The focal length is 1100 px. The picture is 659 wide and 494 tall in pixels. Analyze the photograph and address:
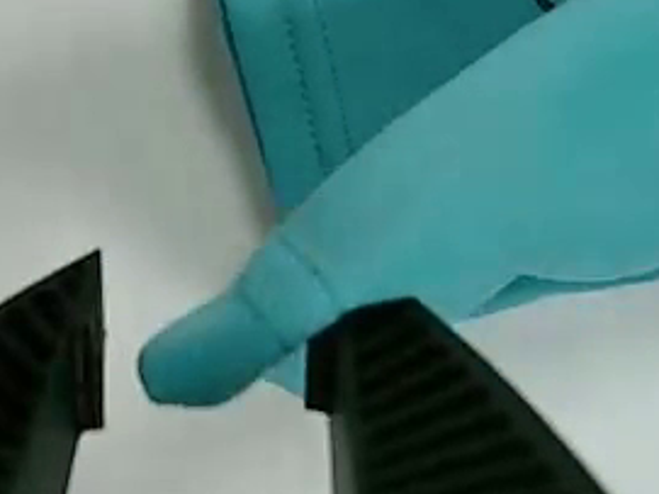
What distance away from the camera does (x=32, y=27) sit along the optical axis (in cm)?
24.9

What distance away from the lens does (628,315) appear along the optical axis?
23.7 centimetres

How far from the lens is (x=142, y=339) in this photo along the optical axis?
0.826 feet

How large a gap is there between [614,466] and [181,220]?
0.104 metres

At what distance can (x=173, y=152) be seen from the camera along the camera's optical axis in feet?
0.809

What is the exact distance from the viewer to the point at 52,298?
0.408 ft

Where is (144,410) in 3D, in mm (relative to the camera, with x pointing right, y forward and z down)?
(-43, 255, 38)

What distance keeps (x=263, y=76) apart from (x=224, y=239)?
0.039 metres

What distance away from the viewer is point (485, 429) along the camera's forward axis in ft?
0.341

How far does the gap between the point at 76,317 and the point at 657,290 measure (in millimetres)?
148

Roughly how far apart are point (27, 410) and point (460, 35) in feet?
0.466

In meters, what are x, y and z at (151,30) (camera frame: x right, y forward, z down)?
(-0.040, 0.244, -0.049)

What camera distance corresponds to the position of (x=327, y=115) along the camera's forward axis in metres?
0.228

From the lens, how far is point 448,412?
10.7 centimetres

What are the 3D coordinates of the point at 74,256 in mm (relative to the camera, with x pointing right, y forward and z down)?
(-59, 253, 3)

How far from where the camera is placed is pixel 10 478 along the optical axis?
0.316 ft

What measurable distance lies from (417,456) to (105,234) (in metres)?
0.163
